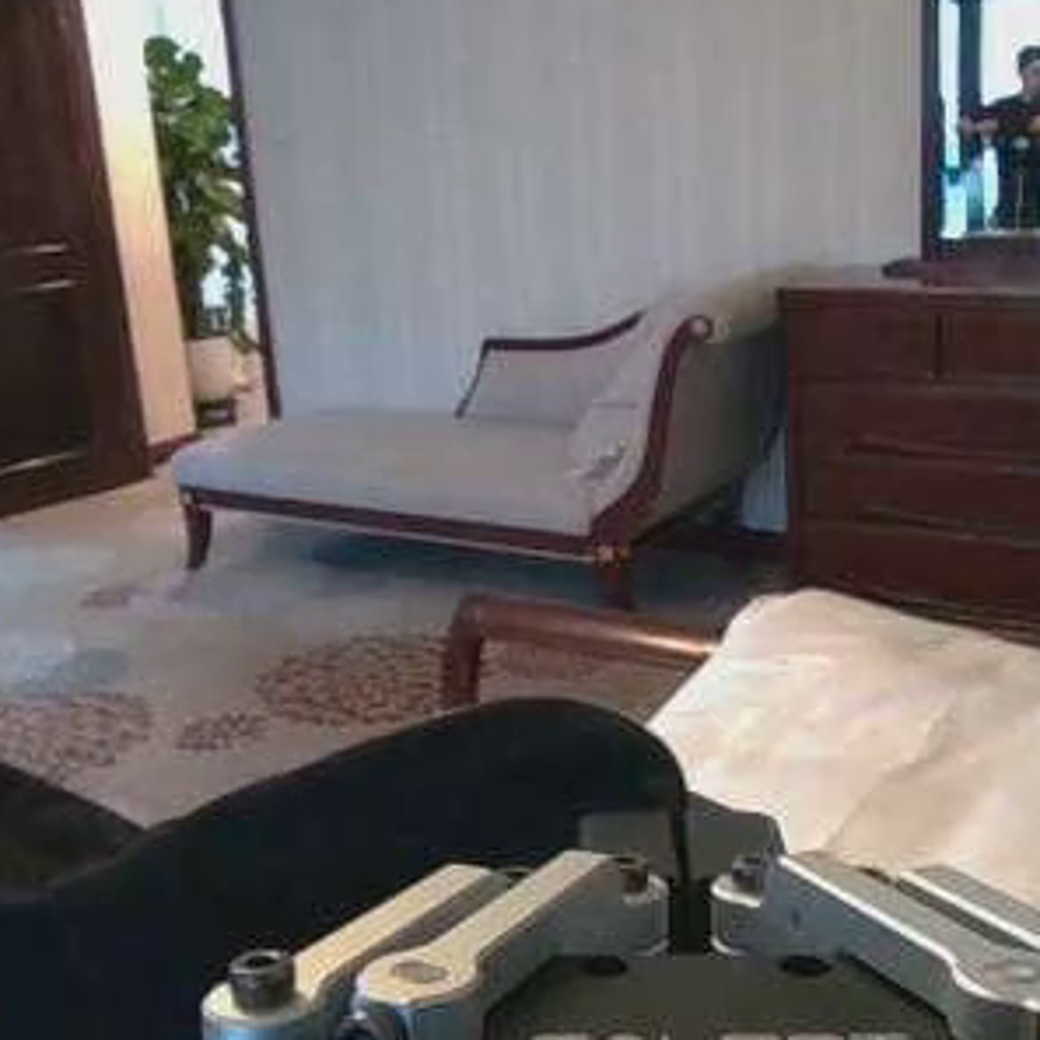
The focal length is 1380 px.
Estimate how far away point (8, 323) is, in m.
4.924
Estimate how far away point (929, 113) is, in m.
3.452
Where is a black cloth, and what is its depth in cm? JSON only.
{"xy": [1020, 152], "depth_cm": 340.0}
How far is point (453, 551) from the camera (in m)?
4.259
